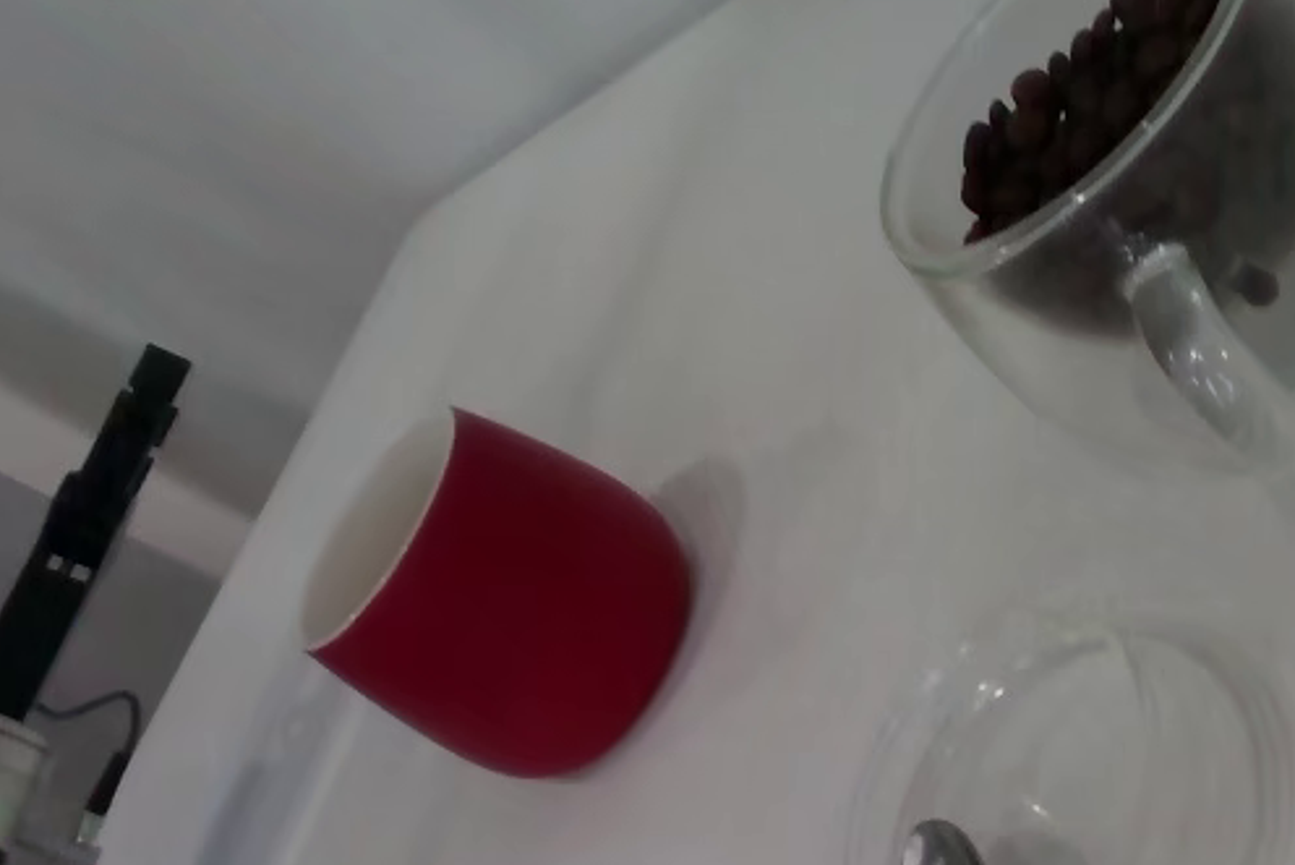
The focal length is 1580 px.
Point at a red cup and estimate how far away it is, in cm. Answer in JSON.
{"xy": [499, 591], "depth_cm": 42.1}
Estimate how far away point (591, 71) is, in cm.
83.8
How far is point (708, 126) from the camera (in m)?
0.67
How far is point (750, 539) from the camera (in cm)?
45.0
